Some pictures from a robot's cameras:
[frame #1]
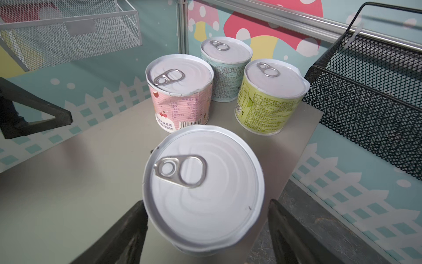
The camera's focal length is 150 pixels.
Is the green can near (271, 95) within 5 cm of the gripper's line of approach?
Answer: No
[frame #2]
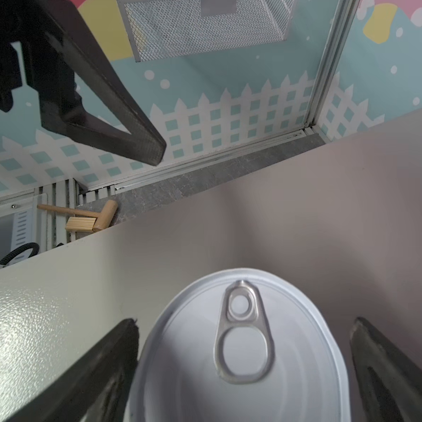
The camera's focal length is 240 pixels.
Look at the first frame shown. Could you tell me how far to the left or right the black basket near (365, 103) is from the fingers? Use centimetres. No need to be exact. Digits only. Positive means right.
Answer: 22
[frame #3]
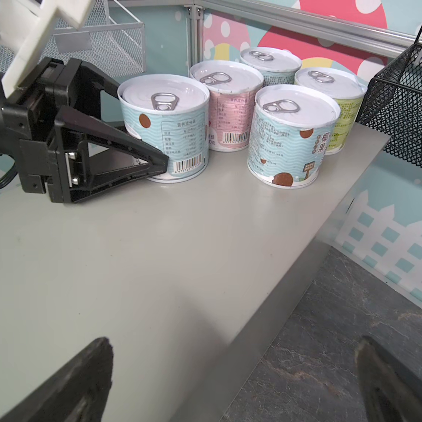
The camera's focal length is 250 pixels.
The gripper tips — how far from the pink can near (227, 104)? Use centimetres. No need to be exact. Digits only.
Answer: 20
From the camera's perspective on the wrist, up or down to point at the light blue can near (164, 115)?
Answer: up
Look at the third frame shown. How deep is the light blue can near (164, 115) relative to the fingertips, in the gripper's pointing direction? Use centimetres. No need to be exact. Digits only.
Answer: 13
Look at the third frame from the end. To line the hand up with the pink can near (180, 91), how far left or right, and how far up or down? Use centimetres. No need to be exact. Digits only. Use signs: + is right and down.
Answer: (-3, -5)
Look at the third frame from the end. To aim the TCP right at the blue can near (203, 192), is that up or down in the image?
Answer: up
